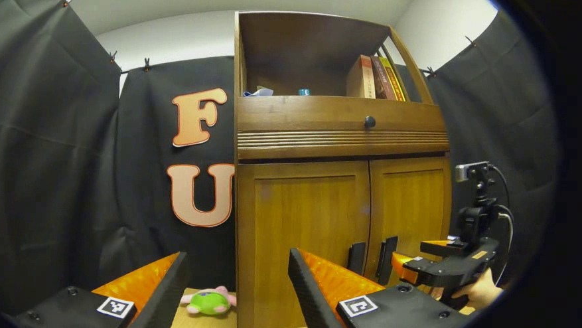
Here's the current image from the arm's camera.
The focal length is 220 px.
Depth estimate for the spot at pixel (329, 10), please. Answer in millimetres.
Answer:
Roughly 1786 millimetres.
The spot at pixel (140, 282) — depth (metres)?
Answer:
0.079 metres.
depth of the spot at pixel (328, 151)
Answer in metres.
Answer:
It's roughly 0.431 metres from the lens.
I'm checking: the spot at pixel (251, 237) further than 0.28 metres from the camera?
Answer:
yes
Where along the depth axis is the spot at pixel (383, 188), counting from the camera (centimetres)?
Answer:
Looks like 45.2 centimetres.
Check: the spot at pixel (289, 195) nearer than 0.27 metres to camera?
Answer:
no
